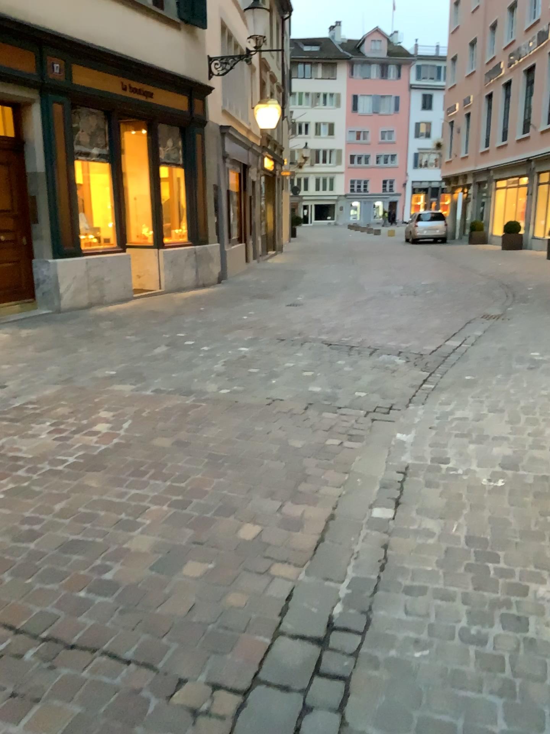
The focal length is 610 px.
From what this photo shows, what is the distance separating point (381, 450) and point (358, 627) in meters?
1.58

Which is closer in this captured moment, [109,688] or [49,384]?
[109,688]

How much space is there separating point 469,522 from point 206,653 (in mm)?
1313

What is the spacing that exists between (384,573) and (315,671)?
564mm

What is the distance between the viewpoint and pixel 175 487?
290 cm

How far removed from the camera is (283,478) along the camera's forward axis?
3.03 metres

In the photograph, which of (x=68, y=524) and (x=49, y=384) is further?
(x=49, y=384)

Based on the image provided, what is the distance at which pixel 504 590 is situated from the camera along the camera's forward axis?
2109 millimetres

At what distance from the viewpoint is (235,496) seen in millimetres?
2830

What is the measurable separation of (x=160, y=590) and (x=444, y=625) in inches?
37.2

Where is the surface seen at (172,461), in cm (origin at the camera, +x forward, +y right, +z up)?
(320, -54, -54)

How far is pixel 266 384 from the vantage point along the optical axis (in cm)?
467

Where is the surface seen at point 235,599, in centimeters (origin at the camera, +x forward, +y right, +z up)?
(207, -13, -81)

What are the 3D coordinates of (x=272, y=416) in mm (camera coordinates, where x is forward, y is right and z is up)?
(3961, -11, -368)

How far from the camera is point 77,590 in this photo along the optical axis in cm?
209

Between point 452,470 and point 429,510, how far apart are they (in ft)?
1.64

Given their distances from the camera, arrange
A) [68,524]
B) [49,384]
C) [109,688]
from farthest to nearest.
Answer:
[49,384] → [68,524] → [109,688]

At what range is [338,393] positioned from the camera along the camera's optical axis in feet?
14.9

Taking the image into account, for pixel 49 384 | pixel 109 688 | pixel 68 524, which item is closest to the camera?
pixel 109 688

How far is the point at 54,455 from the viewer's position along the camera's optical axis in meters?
3.28

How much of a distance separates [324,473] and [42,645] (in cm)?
162

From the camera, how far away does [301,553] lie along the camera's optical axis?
7.75 feet
